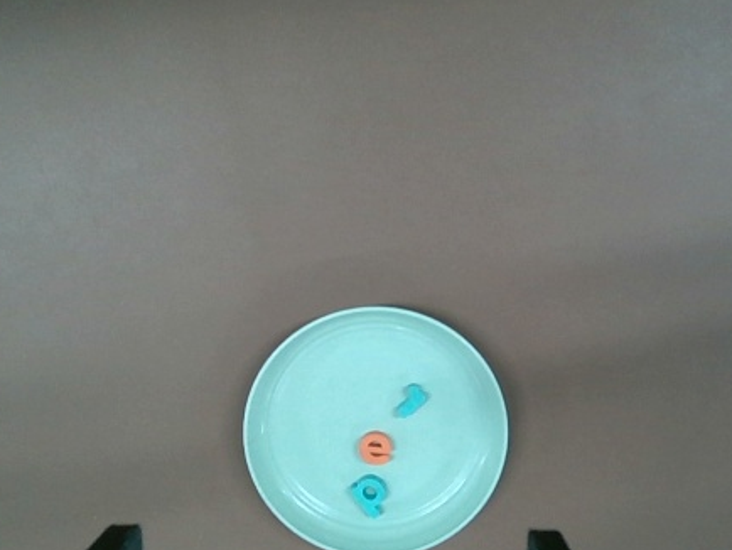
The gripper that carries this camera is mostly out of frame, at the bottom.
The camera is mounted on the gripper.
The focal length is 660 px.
Forward gap along the gripper's axis between gripper tips and the pale mint-green plate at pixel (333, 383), in centimetres?
Roughly 33.7 centimetres ahead of the tips.
So if I just push forward from here, do I pass within 3 centimetres of the pale mint-green plate? Yes or no?
no
